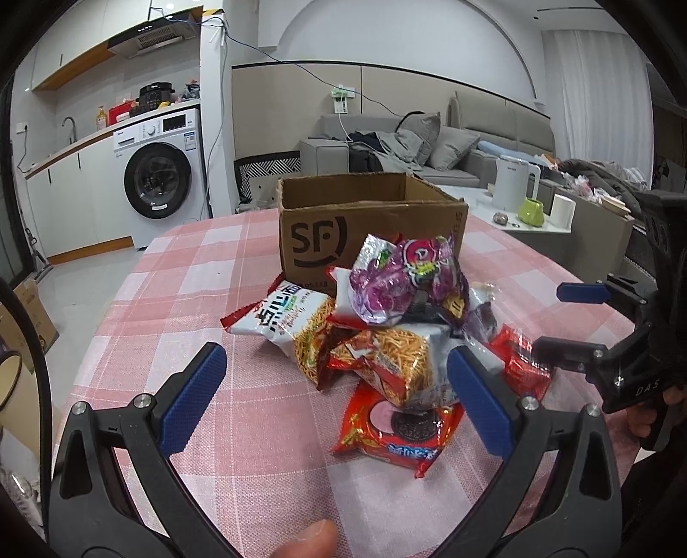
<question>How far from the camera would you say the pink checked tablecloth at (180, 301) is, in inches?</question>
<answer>Somewhere near 12 inches.</answer>
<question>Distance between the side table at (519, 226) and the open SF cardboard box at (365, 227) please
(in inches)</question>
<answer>roughly 33 inches</answer>
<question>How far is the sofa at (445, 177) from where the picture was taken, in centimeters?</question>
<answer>162 centimeters from the camera.</answer>
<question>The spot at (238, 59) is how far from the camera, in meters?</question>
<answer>The camera is 1.55 meters from the spot at (238, 59).</answer>
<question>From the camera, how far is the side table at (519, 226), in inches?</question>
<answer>About 31 inches from the camera.</answer>
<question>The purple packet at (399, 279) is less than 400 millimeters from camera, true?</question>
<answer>Yes</answer>
